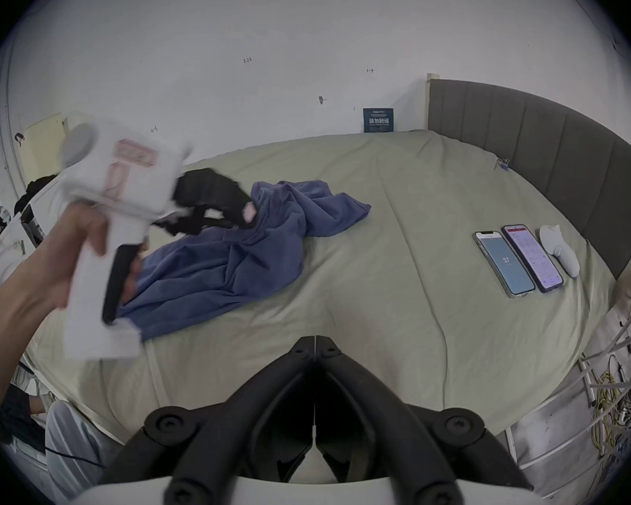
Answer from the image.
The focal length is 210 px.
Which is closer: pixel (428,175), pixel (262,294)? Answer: pixel (262,294)
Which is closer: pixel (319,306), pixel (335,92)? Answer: pixel (319,306)
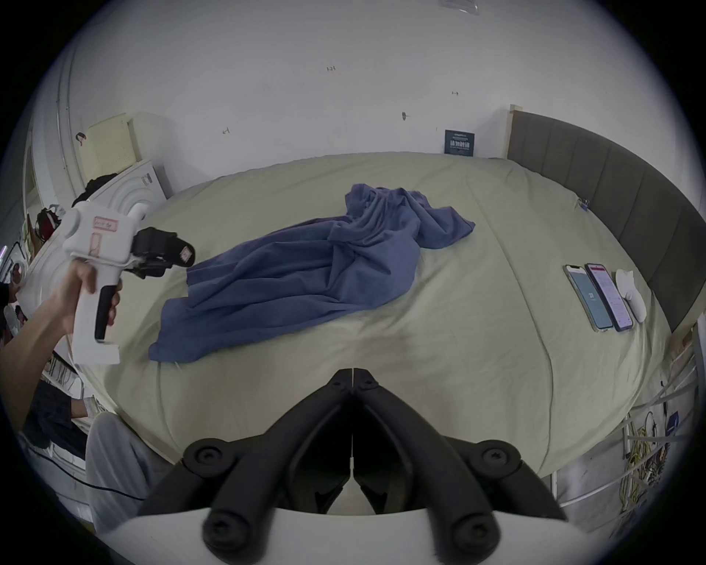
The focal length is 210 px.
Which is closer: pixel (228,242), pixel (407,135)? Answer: pixel (228,242)
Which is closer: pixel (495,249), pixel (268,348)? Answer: pixel (268,348)
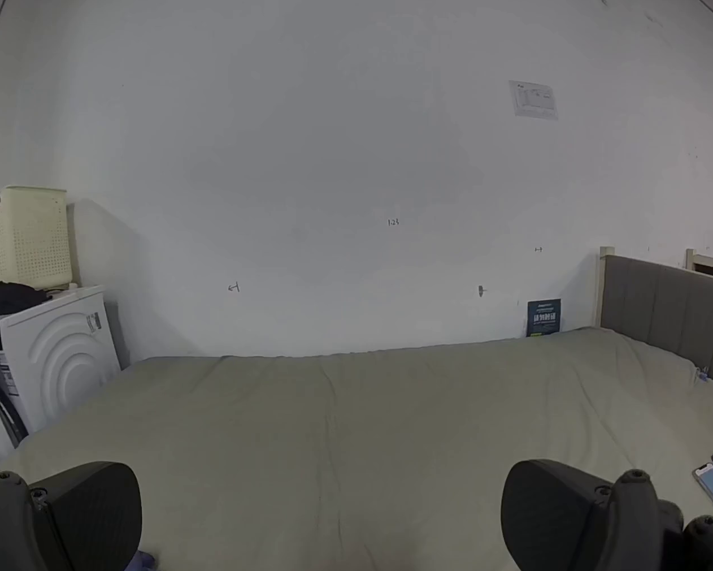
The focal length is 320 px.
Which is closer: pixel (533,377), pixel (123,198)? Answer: pixel (533,377)
